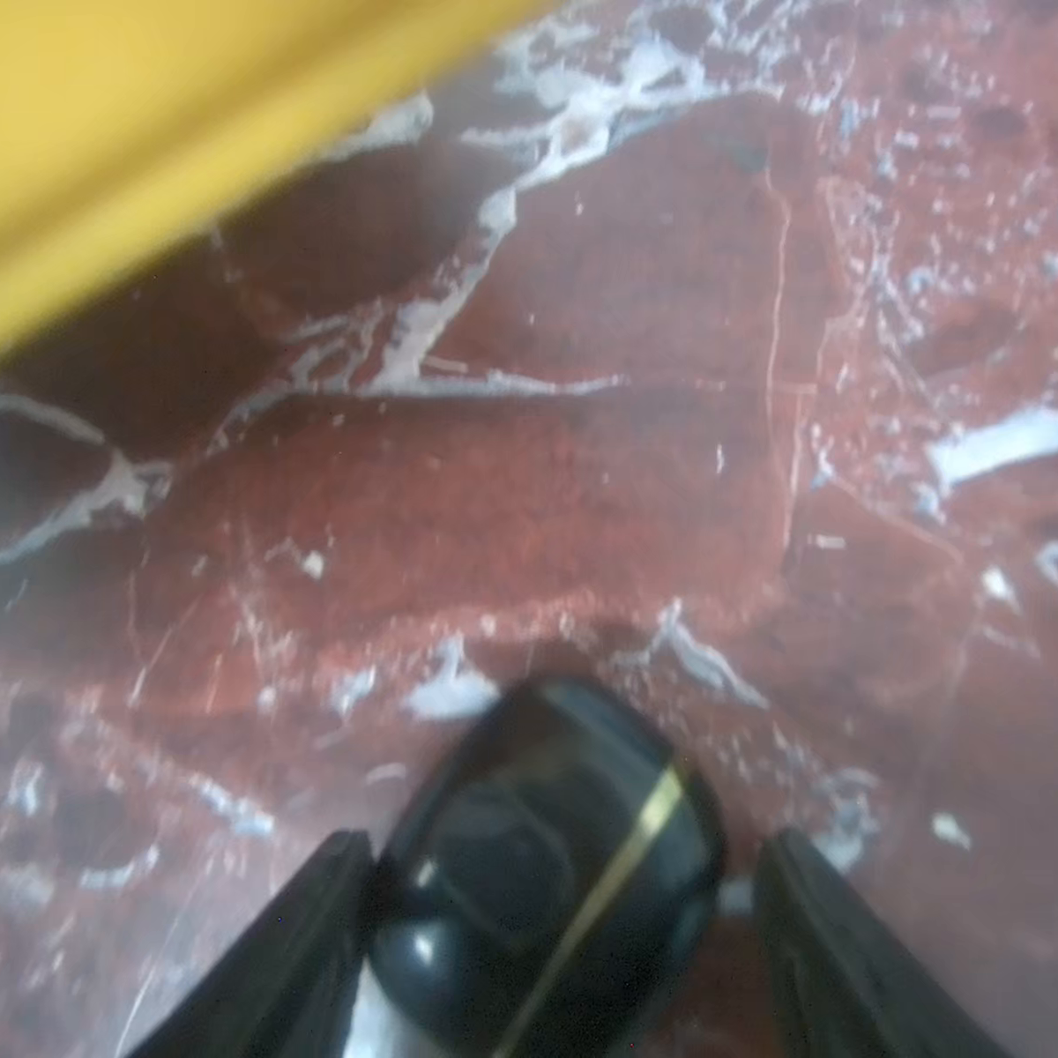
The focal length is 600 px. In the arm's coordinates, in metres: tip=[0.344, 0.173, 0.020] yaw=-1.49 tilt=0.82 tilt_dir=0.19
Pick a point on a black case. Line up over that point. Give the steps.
Black case: at (534, 878)
Spot straight below the gripper: (562, 860)
Offset right in the picture ≈ -0.002 m
Offset up in the picture ≈ -0.001 m
Picture right, in the arm's axes = (cos(yaw), sin(yaw)) = (cos(-1.49), sin(-1.49)) = (0.081, -0.997)
Picture up, in the arm's axes = (-sin(yaw), cos(yaw)) = (0.997, 0.081)
Move = offset right × picture right + offset up × picture up = -0.002 × (0.081, -0.997) + (-0.001) × (0.997, 0.081) = (-0.001, 0.002) m
Target = tip + move = (0.344, 0.173) + (-0.001, 0.002) = (0.343, 0.175) m
Distance to move = √((-0.001)² + 0.002²) = 0.002 m
Lined up to begin with (within 0.02 m)? 0.002 < 0.02, so yes
